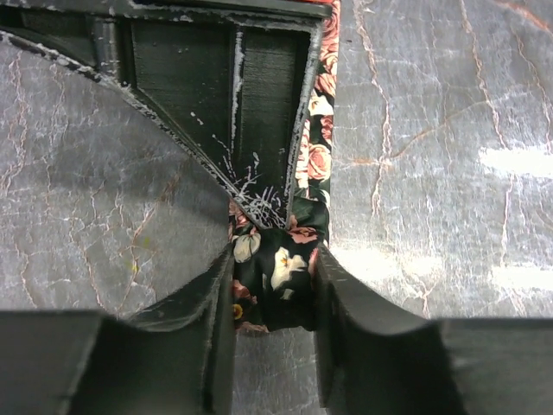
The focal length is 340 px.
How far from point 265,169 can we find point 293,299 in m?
0.048

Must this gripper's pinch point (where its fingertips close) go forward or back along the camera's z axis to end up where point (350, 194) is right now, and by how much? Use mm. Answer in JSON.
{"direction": "forward", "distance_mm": 23}

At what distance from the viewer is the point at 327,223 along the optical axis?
13.7 centimetres

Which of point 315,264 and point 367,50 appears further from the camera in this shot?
point 367,50

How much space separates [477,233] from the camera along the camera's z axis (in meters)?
0.174

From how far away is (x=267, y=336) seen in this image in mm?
149

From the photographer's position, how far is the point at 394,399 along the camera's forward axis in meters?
0.039

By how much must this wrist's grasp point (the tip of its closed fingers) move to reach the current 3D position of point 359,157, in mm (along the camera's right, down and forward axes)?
(43, -45, 30)

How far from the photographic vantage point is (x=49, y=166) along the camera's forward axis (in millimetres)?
160

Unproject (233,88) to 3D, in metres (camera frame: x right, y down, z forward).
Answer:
(-0.015, -0.038, 0.106)

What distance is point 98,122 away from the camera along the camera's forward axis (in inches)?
6.64

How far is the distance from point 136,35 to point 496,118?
0.641 ft

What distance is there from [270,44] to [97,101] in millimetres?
117

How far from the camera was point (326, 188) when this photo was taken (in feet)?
0.455

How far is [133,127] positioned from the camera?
17.0 centimetres

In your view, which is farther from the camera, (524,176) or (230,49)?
(524,176)

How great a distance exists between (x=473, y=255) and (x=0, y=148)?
0.237m

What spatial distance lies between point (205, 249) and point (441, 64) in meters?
0.176

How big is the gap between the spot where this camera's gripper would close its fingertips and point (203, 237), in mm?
36

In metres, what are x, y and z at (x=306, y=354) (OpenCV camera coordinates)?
(0.011, 0.064, 0.148)

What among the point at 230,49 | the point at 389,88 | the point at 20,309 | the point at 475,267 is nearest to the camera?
the point at 230,49

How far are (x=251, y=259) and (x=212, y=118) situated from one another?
0.169ft

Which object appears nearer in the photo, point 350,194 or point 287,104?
point 287,104

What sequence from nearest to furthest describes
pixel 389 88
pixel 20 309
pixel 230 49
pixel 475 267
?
1. pixel 230 49
2. pixel 20 309
3. pixel 475 267
4. pixel 389 88

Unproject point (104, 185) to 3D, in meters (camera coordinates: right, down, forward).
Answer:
(-0.084, -0.011, 0.160)

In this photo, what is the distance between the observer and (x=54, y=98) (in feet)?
0.557

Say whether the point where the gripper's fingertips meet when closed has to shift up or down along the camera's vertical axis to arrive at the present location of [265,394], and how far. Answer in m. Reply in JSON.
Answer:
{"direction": "down", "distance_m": 0.060}
